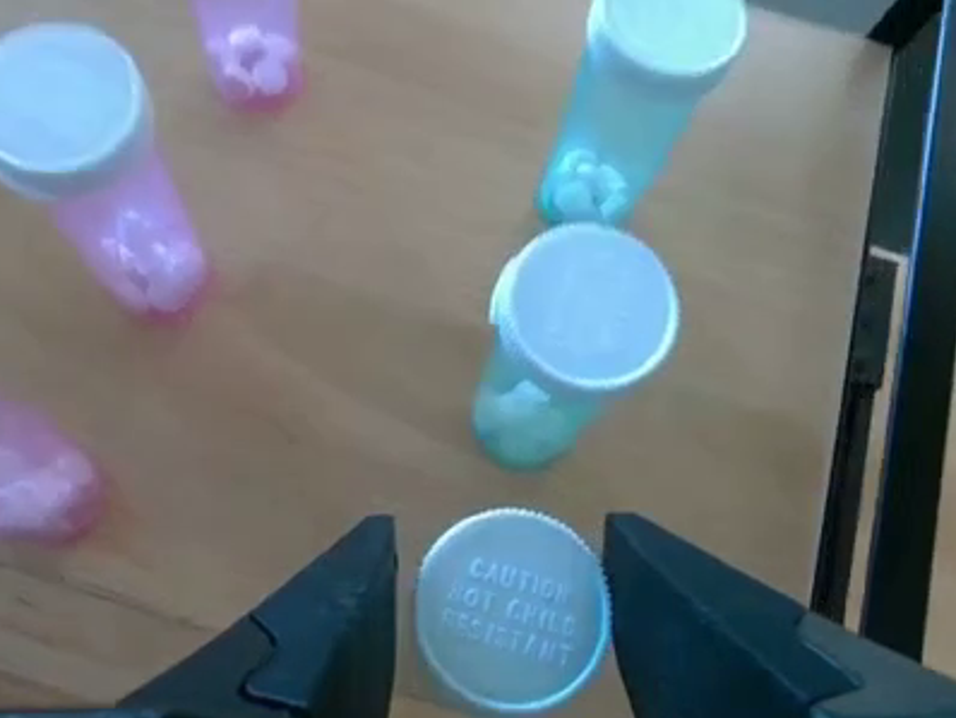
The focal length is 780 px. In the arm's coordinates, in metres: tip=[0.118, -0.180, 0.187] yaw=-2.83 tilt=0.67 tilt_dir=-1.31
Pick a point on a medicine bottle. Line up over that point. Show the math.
Medicine bottle: at (510, 608)
Where the gripper would land: (514, 543)
Gap right in the picture: about -0.002 m
Gap up in the picture: about -0.010 m
Picture right, in the arm's axes = (cos(yaw), sin(yaw)) = (cos(-2.83), sin(-2.83)) = (-0.952, -0.307)
Picture up, in the arm's axes = (-sin(yaw), cos(yaw)) = (0.307, -0.952)
Move = gap right * picture right + gap up * picture up = -0.002 * (-0.952, -0.307) + (-0.010) * (0.307, -0.952) = (-0.001, 0.010) m
Target = tip + move = (0.118, -0.180) + (-0.001, 0.010) = (0.117, -0.170) m
Distance to move = sqrt((-0.001)^2 + 0.010^2) = 0.010 m
Lined up before moving (within 0.02 m)? 0.010 < 0.02, so yes
